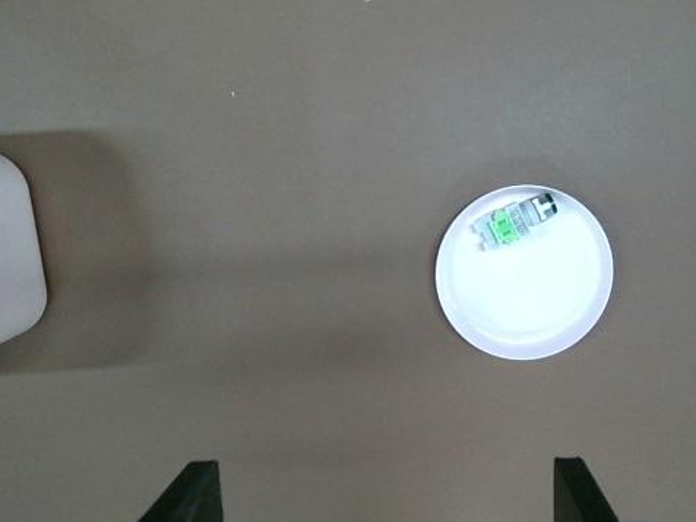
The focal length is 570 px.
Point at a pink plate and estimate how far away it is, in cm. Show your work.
Pixel: (532, 300)
Opposite edges: (461, 335), (587, 209)
Apparent size = √((587 - 461)² + (335 - 209)²) = 178 px
True size ≈ 18.6 cm
Depth = focal length · true size / apparent size = 570 · 18.6 / 178 = 59.6 cm
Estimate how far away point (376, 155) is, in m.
0.591
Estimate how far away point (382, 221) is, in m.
0.600
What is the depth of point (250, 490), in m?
0.646
